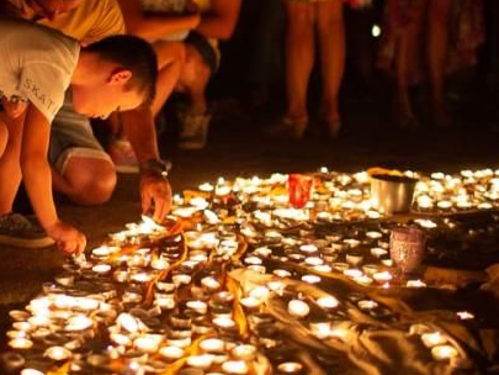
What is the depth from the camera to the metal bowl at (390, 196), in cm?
417.8
